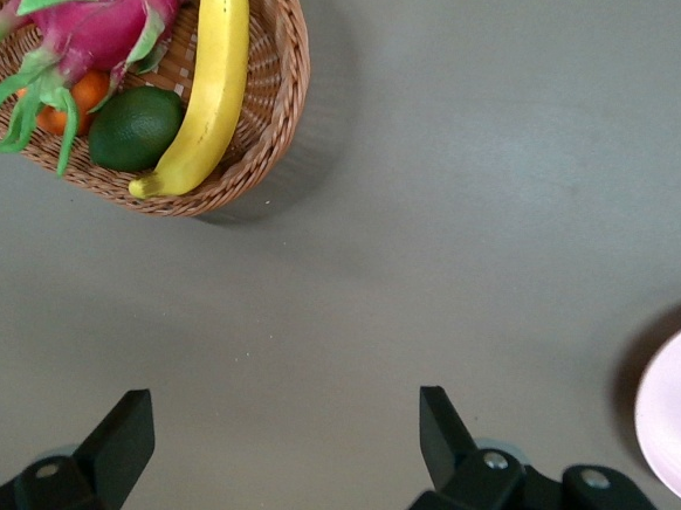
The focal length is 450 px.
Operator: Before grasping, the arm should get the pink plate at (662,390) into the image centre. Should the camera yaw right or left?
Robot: right
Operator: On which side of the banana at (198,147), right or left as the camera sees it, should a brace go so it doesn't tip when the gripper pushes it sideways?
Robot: left
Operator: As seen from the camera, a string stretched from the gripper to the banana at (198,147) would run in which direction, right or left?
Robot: left
